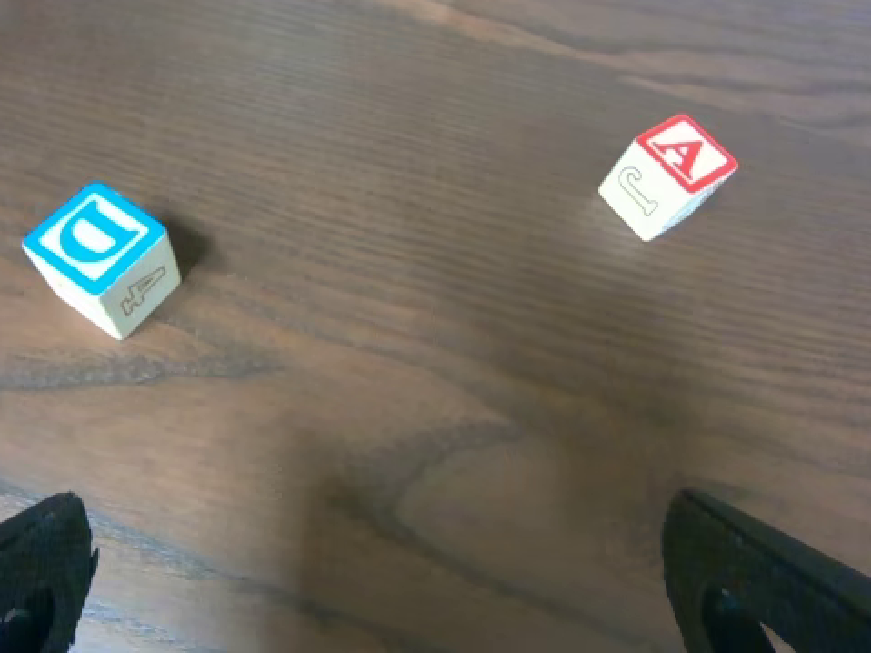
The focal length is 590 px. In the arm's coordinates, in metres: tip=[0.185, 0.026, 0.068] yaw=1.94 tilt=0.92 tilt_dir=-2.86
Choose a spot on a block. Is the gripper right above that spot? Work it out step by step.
Block: at (673, 168)
Where the gripper would land: (334, 578)
Offset right in the image ≈ 0.114 m
Offset up in the image ≈ 0.133 m
Image right, in the arm's axes = (cos(yaw), sin(yaw)) = (cos(1.94), sin(1.94)) = (-0.361, 0.933)
Image up, in the arm's axes = (-sin(yaw), cos(yaw)) = (-0.933, -0.361)
Move = offset right * image right + offset up * image up = 0.114 * (-0.361, 0.933) + 0.133 * (-0.933, -0.361) = (-0.165, 0.058) m
Goal = tip + move = (0.185, 0.026) + (-0.165, 0.058) = (0.020, 0.084) m
Length of the move = sqrt((-0.165)^2 + 0.058^2) = 0.175 m
Lined up (within 0.02 m)? 0.175 >= 0.02, so no
